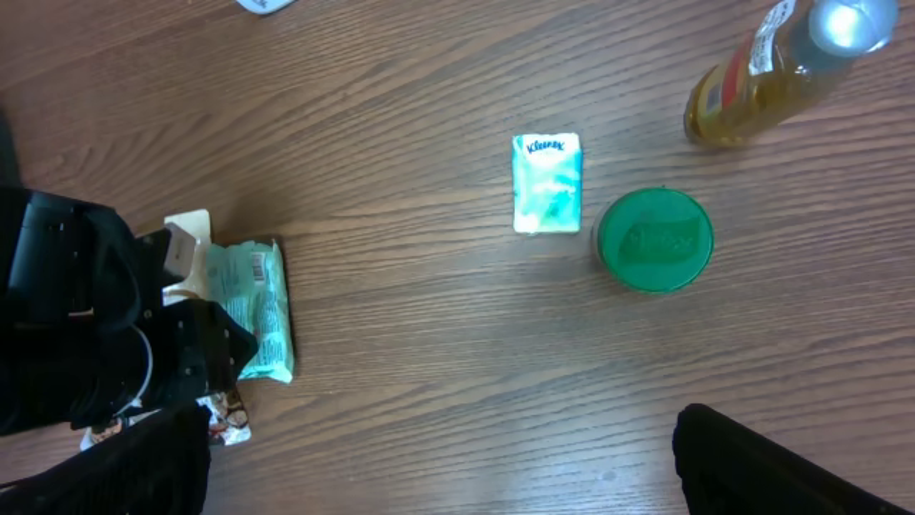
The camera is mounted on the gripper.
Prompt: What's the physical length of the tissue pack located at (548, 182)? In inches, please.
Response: 2.9 inches

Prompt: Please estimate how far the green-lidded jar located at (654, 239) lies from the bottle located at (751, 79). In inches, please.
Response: 3.9 inches

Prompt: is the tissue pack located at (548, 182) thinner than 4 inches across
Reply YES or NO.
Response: YES

